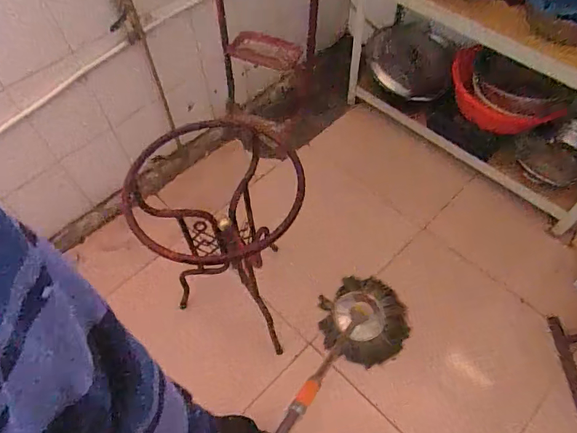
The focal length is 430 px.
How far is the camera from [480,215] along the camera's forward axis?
1592 mm

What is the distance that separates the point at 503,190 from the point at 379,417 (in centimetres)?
91.8

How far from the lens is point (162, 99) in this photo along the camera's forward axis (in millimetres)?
1469

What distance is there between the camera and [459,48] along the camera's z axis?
147.1 cm

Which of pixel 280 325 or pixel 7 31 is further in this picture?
pixel 280 325

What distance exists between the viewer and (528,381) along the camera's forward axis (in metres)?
1.322

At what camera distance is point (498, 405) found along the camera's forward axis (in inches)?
51.44

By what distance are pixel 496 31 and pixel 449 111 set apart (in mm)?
323

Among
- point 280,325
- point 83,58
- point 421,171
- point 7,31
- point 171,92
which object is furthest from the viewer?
point 421,171

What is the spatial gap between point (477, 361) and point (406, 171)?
77.1cm

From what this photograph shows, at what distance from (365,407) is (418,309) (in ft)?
1.490

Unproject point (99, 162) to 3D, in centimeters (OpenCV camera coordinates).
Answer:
(-61.0, -17.6, 138.1)

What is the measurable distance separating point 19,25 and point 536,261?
1697mm

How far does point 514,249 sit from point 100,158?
56.95 inches

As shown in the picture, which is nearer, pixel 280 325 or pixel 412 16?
pixel 280 325

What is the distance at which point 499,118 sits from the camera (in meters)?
1.504

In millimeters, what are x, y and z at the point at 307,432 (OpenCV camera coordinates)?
(57, 657, 1288)

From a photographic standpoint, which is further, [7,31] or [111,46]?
[111,46]

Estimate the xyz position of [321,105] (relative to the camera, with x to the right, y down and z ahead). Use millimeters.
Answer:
(145, -488, 1874)

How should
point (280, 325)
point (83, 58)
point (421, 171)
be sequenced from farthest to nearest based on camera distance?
1. point (421, 171)
2. point (280, 325)
3. point (83, 58)

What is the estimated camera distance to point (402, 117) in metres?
1.729

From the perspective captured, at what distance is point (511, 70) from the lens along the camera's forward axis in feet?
4.590
